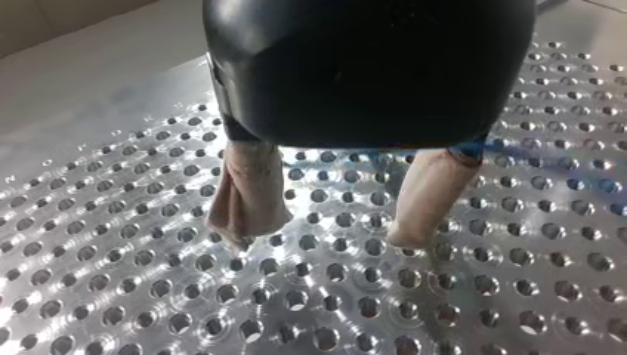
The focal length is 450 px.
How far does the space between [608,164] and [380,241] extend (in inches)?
4.46

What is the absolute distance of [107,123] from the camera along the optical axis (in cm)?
27.6

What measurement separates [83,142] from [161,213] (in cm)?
8.8

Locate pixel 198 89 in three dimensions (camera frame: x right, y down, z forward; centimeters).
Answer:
(-7.8, -6.7, 29.4)

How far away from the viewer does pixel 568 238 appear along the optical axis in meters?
0.181

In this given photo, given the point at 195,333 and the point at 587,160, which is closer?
the point at 195,333

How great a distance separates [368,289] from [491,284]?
0.151 ft

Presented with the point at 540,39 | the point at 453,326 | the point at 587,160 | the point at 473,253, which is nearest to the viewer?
the point at 453,326

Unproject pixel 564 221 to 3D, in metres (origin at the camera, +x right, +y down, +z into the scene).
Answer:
(0.102, 0.012, 0.187)

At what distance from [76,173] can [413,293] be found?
18.9 cm

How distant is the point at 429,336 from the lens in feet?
0.517

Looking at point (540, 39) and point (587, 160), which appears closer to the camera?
point (587, 160)

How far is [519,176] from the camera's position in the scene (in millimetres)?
207

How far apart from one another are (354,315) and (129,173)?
0.479 feet

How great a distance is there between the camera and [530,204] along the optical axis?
195 millimetres

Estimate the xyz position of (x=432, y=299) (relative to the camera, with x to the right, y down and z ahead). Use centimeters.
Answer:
(4.2, 4.0, 16.8)

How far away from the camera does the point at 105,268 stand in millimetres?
195

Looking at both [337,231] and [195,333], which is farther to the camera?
[337,231]

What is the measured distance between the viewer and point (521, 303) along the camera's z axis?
16.3cm

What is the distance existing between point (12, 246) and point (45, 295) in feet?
0.139

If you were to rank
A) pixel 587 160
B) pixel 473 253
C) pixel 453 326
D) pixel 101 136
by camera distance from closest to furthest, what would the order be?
1. pixel 453 326
2. pixel 473 253
3. pixel 587 160
4. pixel 101 136

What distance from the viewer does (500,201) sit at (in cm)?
19.8

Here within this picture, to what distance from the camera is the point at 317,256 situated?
0.188 meters
